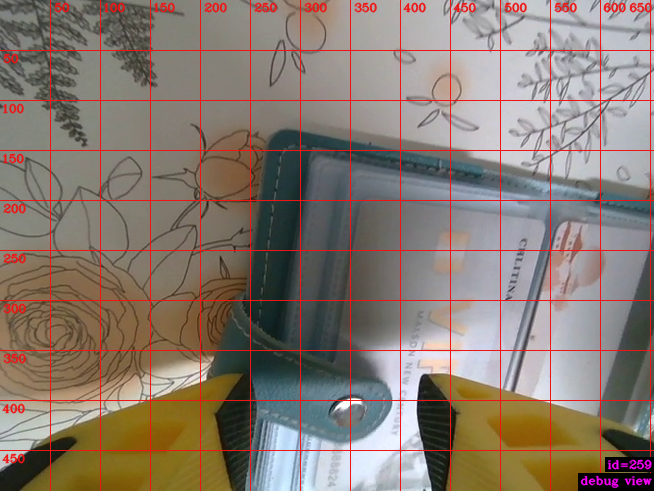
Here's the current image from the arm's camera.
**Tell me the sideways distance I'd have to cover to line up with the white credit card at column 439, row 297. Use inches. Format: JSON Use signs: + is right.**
{"right_in": 1.1}

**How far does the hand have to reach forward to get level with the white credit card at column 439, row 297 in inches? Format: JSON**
{"result_in": 0.8}

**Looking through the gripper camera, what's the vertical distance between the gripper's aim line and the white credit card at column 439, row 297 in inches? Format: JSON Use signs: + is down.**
{"down_in": -0.5}

